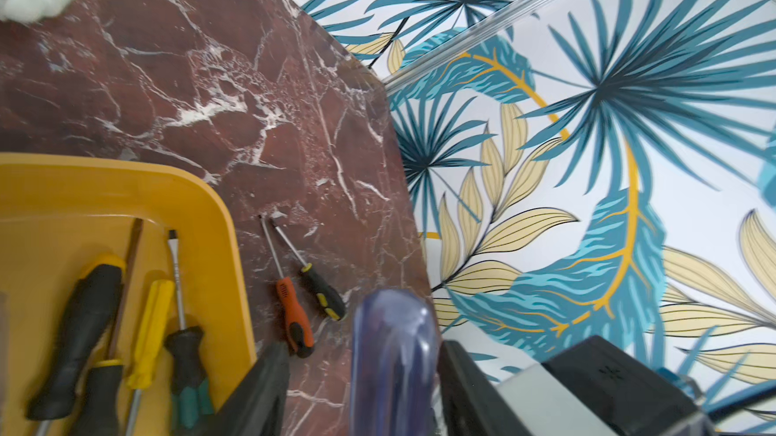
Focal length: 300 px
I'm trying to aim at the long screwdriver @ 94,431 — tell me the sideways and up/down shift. Left 6 inches, down 4 inches
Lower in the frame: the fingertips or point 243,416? Point 243,416
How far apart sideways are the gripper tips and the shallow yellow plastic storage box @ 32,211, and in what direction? Left 8 inches
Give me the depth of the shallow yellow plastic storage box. Approx. 7 inches
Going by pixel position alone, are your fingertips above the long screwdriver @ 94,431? Yes
